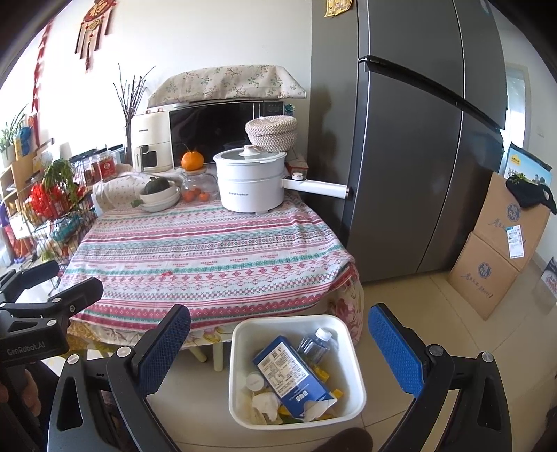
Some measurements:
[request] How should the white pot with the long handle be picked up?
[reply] Hold it by the long handle and support the other side, keeping it level so the lid doesn't slide off.
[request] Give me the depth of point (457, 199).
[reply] The picture puts point (457, 199) at a depth of 63.0 centimeters.
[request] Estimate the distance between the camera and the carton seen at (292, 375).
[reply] The carton seen at (292, 375) appears at a camera distance of 33.8 centimeters.
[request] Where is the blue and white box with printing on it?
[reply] It is in the white tub on the floor, next to a clear plastic bottle.
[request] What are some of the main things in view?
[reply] A large dark grey fridge, a table with a striped cloth, a white pot, a microwave, cardboard boxes and a white tub of items on the floor.
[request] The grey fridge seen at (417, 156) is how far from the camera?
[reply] The picture puts the grey fridge seen at (417, 156) at a depth of 51.6 centimeters.
